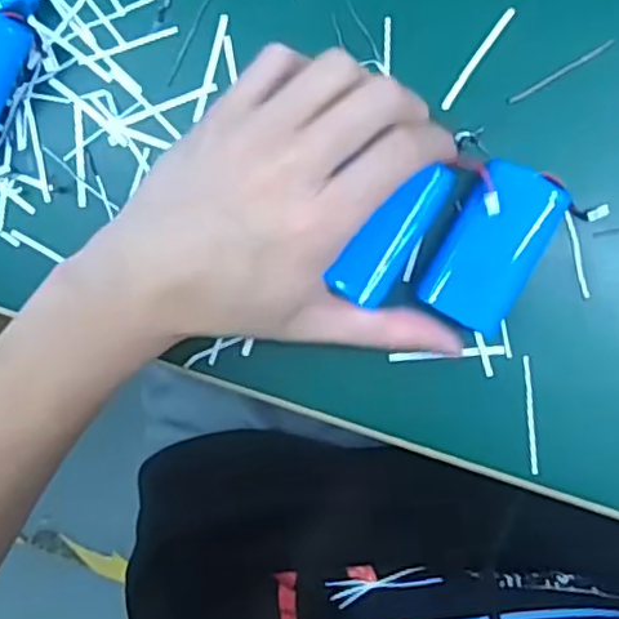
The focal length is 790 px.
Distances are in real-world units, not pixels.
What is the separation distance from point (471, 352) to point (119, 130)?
7.48 inches

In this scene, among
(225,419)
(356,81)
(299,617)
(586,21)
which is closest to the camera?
(356,81)

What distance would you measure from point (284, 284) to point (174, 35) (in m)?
0.142

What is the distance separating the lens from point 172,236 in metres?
0.304

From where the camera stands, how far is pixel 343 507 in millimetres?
534

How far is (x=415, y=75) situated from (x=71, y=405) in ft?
0.666

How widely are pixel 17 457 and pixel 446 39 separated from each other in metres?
0.253

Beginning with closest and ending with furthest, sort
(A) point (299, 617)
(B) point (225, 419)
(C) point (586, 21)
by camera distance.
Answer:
(C) point (586, 21) < (A) point (299, 617) < (B) point (225, 419)

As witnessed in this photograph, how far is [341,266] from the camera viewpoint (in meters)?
0.323

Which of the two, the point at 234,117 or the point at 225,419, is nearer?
the point at 234,117

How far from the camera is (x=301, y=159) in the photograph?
287mm

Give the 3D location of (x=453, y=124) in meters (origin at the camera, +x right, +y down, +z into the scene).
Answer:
(0.062, -0.081, 0.344)

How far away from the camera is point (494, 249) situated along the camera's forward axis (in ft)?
1.102

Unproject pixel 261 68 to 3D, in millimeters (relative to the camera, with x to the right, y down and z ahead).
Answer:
(-20, -97, 313)

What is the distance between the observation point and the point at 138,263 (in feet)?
1.011

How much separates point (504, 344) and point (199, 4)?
0.206m

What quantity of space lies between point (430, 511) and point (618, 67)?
0.294 metres

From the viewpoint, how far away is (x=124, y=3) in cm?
36.0

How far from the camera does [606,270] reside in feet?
1.112

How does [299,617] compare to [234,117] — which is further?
[299,617]

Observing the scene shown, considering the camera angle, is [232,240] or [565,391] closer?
[232,240]

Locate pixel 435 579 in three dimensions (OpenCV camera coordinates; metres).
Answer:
(0.066, 0.142, 0.429)

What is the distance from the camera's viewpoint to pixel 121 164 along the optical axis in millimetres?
366
